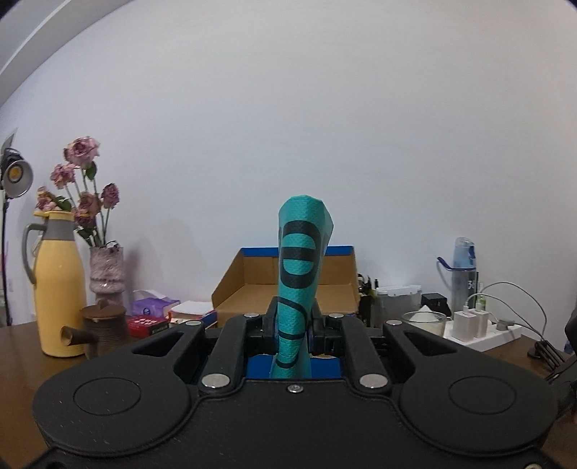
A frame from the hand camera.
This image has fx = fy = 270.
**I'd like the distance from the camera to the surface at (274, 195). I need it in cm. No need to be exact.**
75

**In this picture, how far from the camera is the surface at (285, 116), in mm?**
744

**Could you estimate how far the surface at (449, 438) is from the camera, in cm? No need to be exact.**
3

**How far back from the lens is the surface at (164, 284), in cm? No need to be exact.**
80

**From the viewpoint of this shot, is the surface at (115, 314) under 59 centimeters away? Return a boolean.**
true

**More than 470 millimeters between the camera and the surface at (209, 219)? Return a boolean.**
true

